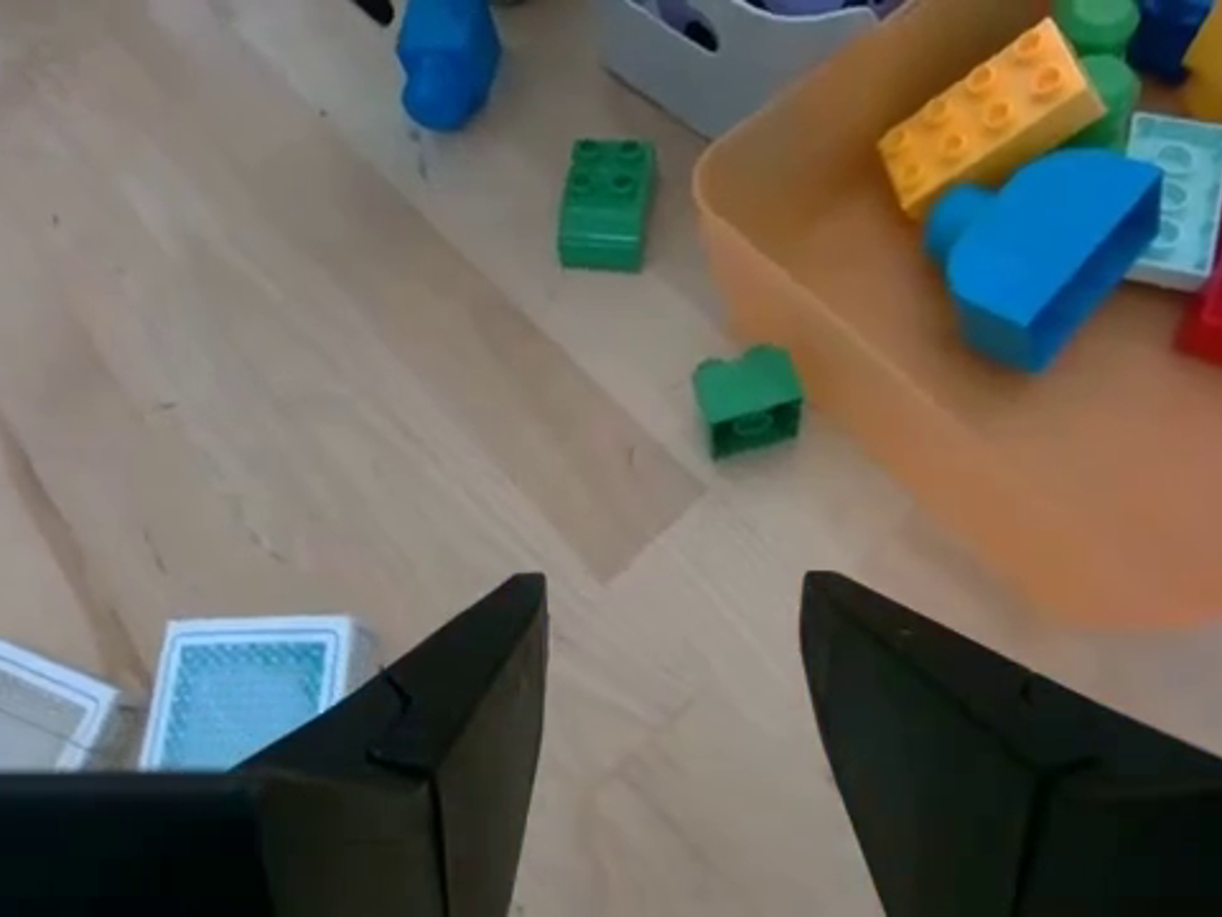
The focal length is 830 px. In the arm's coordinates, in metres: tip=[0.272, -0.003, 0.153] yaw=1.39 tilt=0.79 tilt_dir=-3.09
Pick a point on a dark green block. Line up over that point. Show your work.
Dark green block: at (749, 390)
Going straight down, the gripper lands at: (741, 725)
Gap right in the picture ≈ 0.011 m
Gap up in the picture ≈ 0.096 m
Picture right, in the arm's axes = (cos(yaw), sin(yaw)) = (cos(1.39), sin(1.39)) = (0.180, 0.984)
Picture up, in the arm's axes = (-sin(yaw), cos(yaw)) = (-0.984, 0.180)
Move = gap right · picture right + gap up · picture up = 0.011 · (0.180, 0.984) + 0.096 · (-0.984, 0.180) = (-0.092, 0.028) m
Goal = tip + move = (0.272, -0.003) + (-0.092, 0.028) = (0.180, 0.025) m
Length of the move = √((-0.092)² + 0.028²) = 0.096 m
Lined up before moving (within 0.02 m)? 0.096 ≥ 0.02, so no
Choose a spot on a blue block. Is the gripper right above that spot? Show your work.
Blue block: at (1037, 243)
Going straight down, the gripper lands at: (741, 725)
Gap right in the picture ≈ 0.101 m
Gap up in the picture ≈ 0.135 m
Picture right, in the arm's axes = (cos(yaw), sin(yaw)) = (cos(1.39), sin(1.39)) = (0.180, 0.984)
Picture up, in the arm's axes = (-sin(yaw), cos(yaw)) = (-0.984, 0.180)
Move = gap right · picture right + gap up · picture up = 0.101 · (0.180, 0.984) + 0.135 · (-0.984, 0.180) = (-0.115, 0.124) m
Goal = tip + move = (0.272, -0.003) + (-0.115, 0.124) = (0.157, 0.121) m
Length of the move = √((-0.115)² + 0.124²) = 0.169 m
Lined up (within 0.02 m)? 0.169 ≥ 0.02, so no
